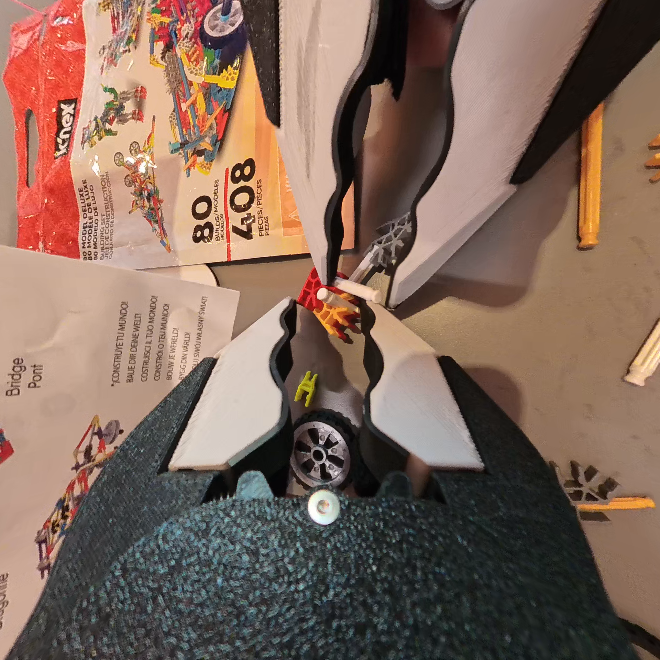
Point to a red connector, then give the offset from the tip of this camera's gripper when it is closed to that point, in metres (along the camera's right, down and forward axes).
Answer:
[310,290], offset (-0.011, -0.006, -0.002)

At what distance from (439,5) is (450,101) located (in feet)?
0.098

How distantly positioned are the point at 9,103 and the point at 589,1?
486 millimetres

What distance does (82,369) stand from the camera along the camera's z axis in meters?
0.076

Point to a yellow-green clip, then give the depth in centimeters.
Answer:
(305, 387), 16.4 centimeters

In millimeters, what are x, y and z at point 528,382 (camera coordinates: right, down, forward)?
(92, 24, 128)

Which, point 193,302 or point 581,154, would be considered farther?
point 581,154

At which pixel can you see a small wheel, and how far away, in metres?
[318, 455], 0.163 metres

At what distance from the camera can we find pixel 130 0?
0.213 m

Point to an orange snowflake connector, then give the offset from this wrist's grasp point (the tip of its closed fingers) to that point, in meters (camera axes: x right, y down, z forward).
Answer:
[337, 318], offset (0.004, 0.009, -0.012)

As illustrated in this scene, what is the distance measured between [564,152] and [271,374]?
15.8 centimetres

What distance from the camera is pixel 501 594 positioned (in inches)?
1.62

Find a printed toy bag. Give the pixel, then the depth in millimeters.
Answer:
[161,143], 203 millimeters

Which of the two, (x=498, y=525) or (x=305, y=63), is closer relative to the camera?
(x=498, y=525)

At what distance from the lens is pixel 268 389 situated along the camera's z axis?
82 millimetres

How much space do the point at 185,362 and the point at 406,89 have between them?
0.566ft

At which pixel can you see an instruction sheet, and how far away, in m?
(89, 339), 0.076 m

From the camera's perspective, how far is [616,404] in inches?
4.60

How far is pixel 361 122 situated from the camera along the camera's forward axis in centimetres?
11.9

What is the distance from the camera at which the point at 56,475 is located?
74mm

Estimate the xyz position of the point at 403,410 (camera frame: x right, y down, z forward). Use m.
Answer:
(0.020, 0.022, 0.075)

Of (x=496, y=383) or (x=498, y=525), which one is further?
(x=496, y=383)

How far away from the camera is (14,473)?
68mm
